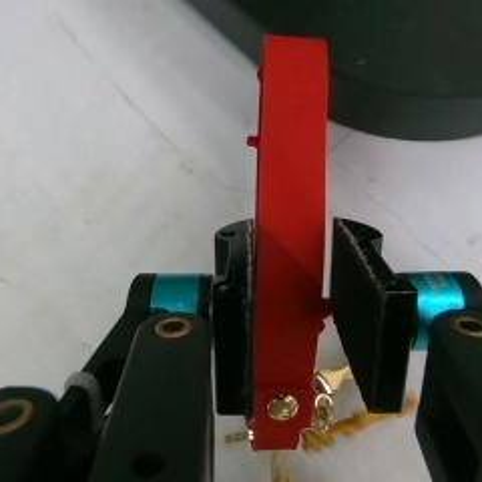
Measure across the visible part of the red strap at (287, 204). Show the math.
Real size ≈ 8.1 cm
Edges: (283, 449), (290, 39)
Size in the image = √((290 - 283)² + (449 - 39)²) = 410 px
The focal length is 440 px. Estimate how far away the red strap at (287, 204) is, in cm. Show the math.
Distance = focal length × real size / size in the image = 440 × 8.1 / 410 = 8.7 cm
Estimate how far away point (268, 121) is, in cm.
8.4
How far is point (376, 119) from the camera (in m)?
0.144
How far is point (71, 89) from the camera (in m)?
0.175
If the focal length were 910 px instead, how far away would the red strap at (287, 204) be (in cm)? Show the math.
Distance = focal length × real size / size in the image = 910 × 8.1 / 410 = 18.0 cm
